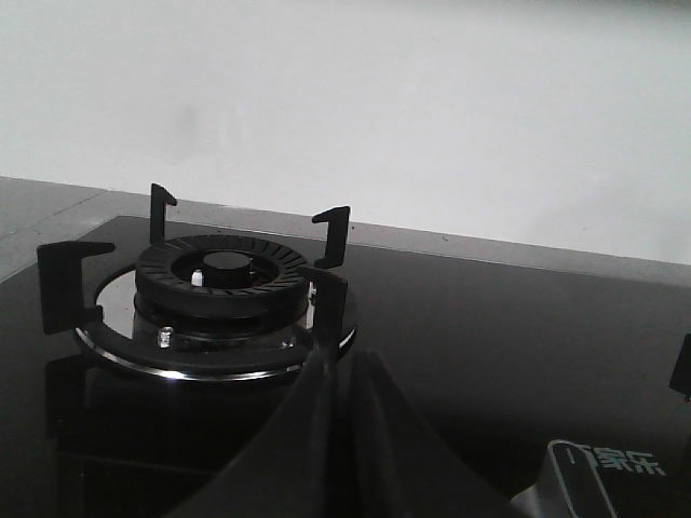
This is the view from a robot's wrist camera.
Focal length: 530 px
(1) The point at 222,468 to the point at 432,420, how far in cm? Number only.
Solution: 10.7
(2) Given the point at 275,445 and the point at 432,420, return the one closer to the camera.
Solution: point at 275,445
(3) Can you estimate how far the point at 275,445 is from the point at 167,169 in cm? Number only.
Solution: 56.3
